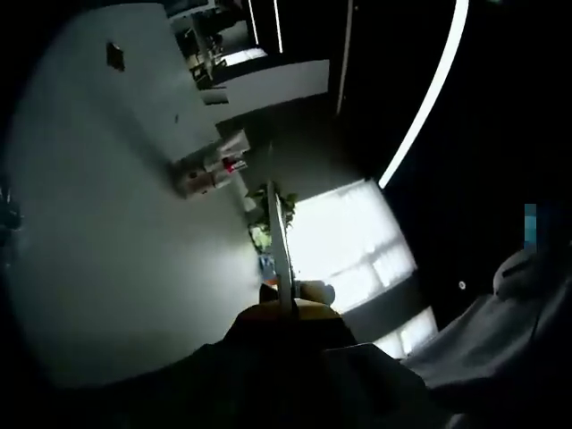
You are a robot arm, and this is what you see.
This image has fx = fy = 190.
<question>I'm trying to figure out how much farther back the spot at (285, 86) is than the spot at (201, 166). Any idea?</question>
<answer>2.19 meters</answer>
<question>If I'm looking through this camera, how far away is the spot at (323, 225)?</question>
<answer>2.75 meters</answer>
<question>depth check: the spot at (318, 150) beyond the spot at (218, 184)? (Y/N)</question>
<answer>Y</answer>
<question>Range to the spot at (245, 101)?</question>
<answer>2.56 meters</answer>
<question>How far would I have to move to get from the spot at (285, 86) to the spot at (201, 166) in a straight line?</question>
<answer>2.94 meters</answer>
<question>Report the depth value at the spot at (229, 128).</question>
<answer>2.95 meters</answer>
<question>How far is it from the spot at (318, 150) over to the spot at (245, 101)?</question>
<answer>1.49 meters</answer>
